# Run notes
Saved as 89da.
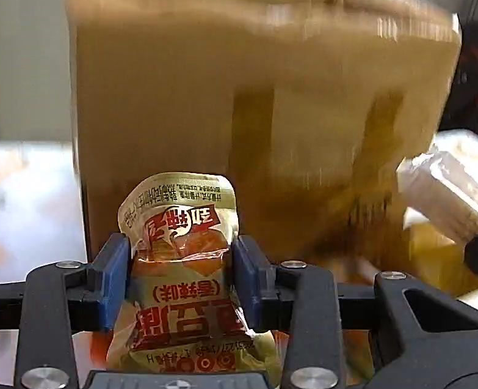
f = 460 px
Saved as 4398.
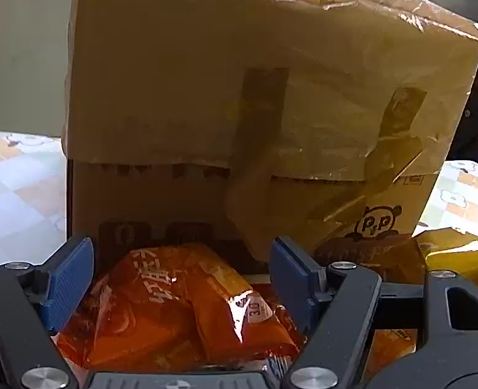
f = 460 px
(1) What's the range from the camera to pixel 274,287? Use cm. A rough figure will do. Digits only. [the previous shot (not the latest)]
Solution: 12
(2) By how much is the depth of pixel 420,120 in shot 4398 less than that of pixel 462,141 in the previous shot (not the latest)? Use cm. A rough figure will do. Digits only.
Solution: 36
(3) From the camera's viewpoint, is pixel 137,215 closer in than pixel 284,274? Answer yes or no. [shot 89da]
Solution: no
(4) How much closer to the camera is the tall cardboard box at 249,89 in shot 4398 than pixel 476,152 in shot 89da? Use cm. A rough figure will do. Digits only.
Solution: 38
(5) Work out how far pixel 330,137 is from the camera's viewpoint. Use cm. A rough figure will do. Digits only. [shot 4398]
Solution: 30
